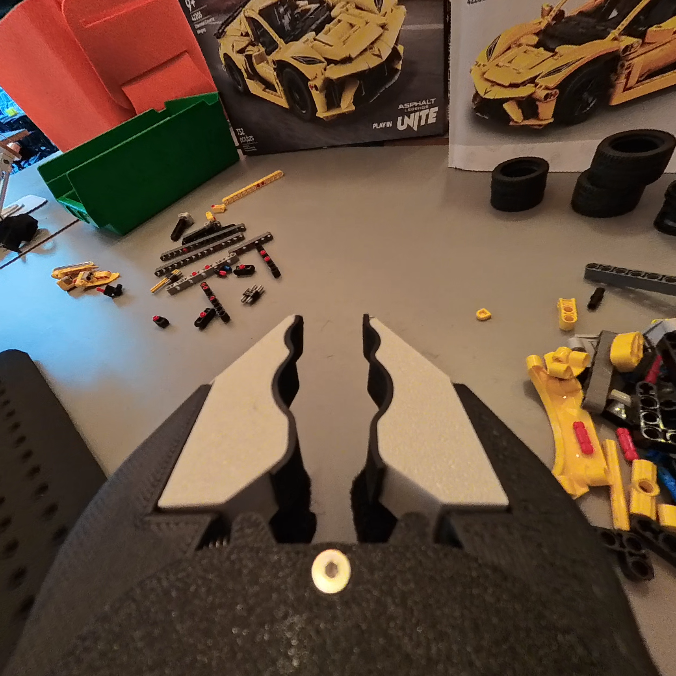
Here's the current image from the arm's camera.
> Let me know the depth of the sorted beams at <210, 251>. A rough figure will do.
0.40 m
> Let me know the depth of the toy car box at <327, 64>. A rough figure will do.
0.44 m
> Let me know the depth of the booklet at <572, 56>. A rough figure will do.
0.26 m
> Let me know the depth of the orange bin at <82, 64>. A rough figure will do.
0.59 m
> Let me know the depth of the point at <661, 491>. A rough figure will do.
0.13 m
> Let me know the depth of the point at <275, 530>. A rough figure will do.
0.16 m
